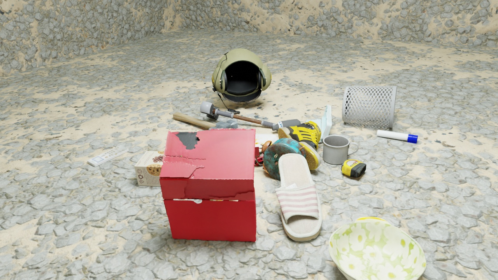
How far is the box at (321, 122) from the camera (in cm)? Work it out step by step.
Edges: (329, 105), (319, 142)
Physical span parallel to the image plane ≈ 14.5 cm
Apparent span = sqrt((329 - 319)^2 + (142 - 105)^2) = 38 px
Focal length ≈ 360 px
Depth = focal length * physical span / apparent span = 360 * 14.5 / 38 = 137.4 cm
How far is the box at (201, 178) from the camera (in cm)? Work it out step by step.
Edges: (207, 129), (207, 240)
Physical span parallel to the image plane ≈ 25.2 cm
Apparent span = 240 - 129 = 111 px
Depth = focal length * physical span / apparent span = 360 * 25.2 / 111 = 81.7 cm
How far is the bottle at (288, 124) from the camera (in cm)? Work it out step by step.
Edges: (272, 128), (299, 121)
Physical span parallel to the image plane ≈ 10.9 cm
Apparent span = sqrt((299 - 272)^2 + (128 - 121)^2) = 28 px
Depth = focal length * physical span / apparent span = 360 * 10.9 / 28 = 140.1 cm
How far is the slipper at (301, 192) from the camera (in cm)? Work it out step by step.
Edges: (288, 153), (306, 240)
Physical span parallel to the image plane ≈ 23.0 cm
Apparent span = sqrt((306 - 288)^2 + (240 - 153)^2) = 89 px
Depth = focal length * physical span / apparent span = 360 * 23.0 / 89 = 93.0 cm
